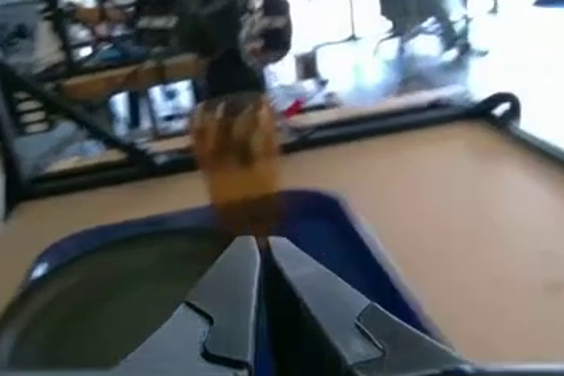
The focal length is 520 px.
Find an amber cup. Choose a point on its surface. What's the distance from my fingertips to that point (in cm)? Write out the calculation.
Where the fingertips would meet: pixel (270, 266), depth ~ 10.9 cm
Amber cup: pixel (235, 139), depth ~ 48.9 cm
Ahead = object depth - fingertip depth = 48.9 - 10.9 = 38.0 cm
Right of the fingertips ~ 0.4 cm
Down from the fingertips ~ -5.5 cm
Distance = sqrt(ahead**2 + right**2 + down**2) = sqrt(38.0**2 + 0.4**2 + (-5.5)**2) = 38.4 cm
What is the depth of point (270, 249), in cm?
9.9
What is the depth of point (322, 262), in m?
0.517
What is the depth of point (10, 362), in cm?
42.7
